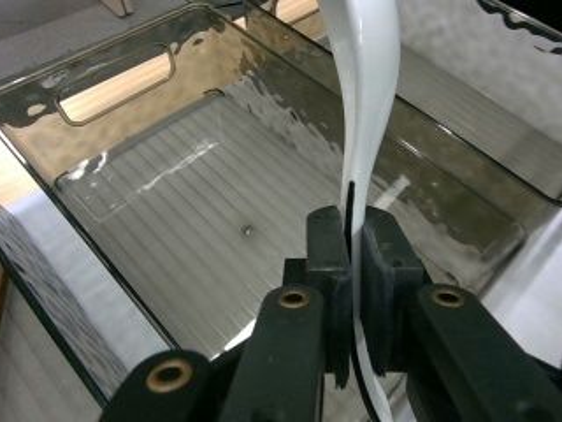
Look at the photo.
What's the camera depth reading for the spot at [554, 271]?
A) 0.244 m
B) 0.557 m
C) 0.369 m
Answer: A) 0.244 m
What's the range from the camera to the spot at [25, 204]?
A) 1.162 m
B) 0.275 m
C) 0.565 m
D) 2.389 m
Answer: B) 0.275 m
the depth at the white spoon near [369, 123]?
A) 0.224 m
B) 0.360 m
C) 0.087 m
D) 0.140 m
Answer: C) 0.087 m
At what distance from the camera does the spot at [174, 222] appear?
A) 0.139 m
B) 0.266 m
Answer: B) 0.266 m
Please estimate how far the white spoon near [369, 123] lies from the spot at [25, 204].
A) 0.132 m
B) 0.555 m
C) 0.270 m
D) 1.140 m
Answer: C) 0.270 m
